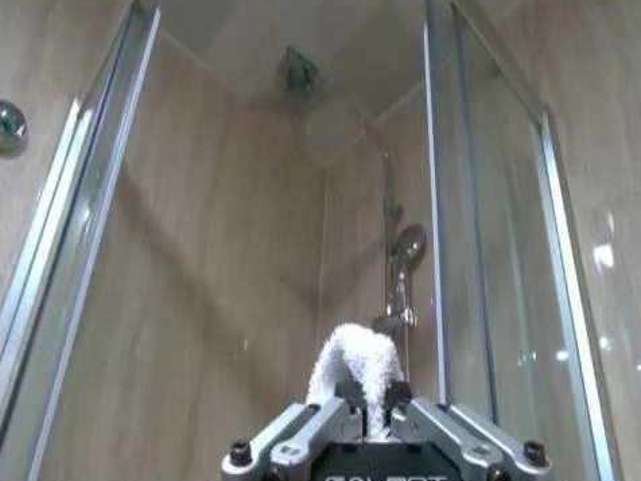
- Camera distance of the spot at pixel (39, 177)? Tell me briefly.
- Looks like 111.5 cm.
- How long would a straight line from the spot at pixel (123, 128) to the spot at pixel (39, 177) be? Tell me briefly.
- About 48.6 cm.
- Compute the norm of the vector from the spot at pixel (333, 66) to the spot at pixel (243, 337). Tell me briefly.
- They're about 73.8 cm apart.
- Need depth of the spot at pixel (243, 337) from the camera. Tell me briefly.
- Approximately 137.8 cm.
